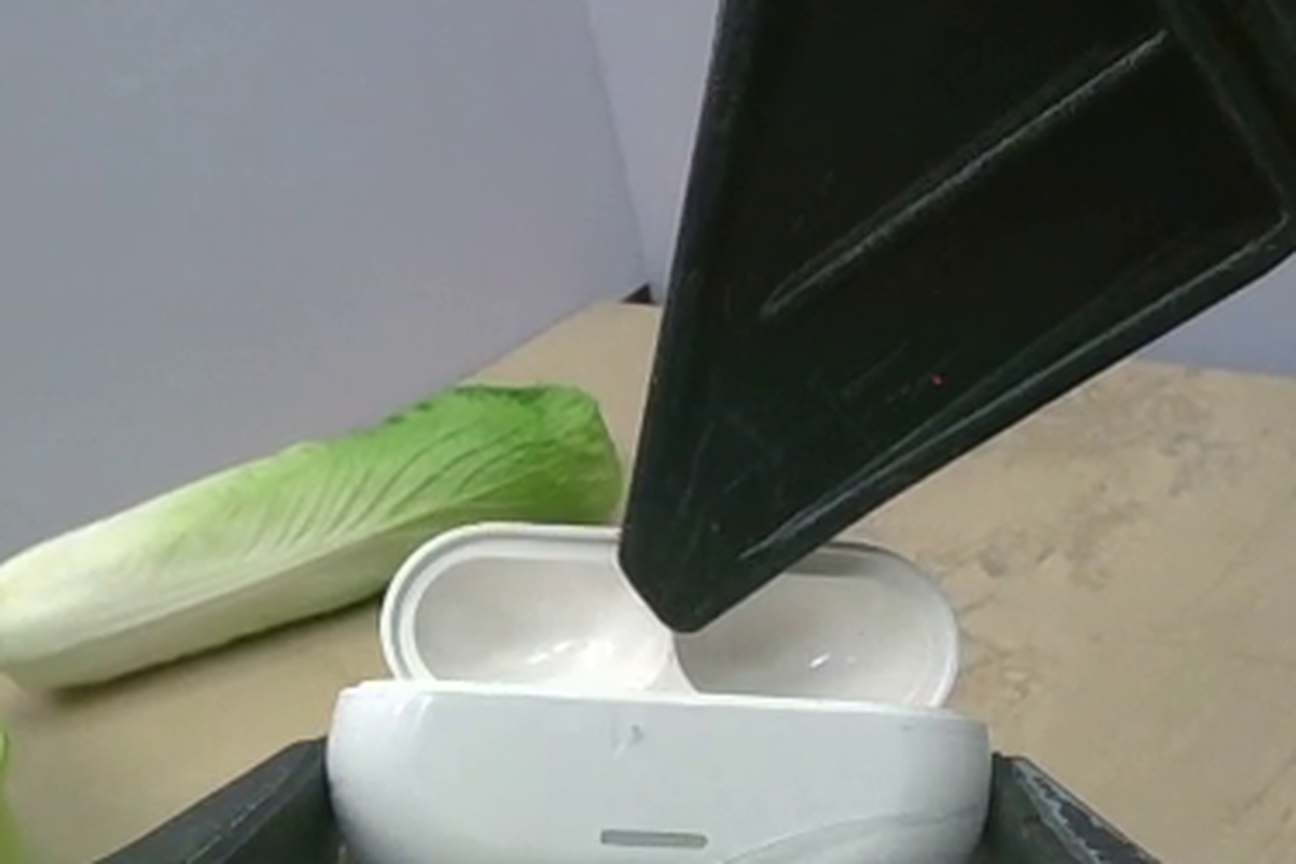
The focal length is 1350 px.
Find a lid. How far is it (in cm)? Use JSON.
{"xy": [492, 603], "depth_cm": 16.7}
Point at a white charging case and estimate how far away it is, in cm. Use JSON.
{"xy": [578, 782], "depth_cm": 12.7}
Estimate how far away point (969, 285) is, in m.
0.142
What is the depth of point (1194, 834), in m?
0.428
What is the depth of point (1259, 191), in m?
0.129
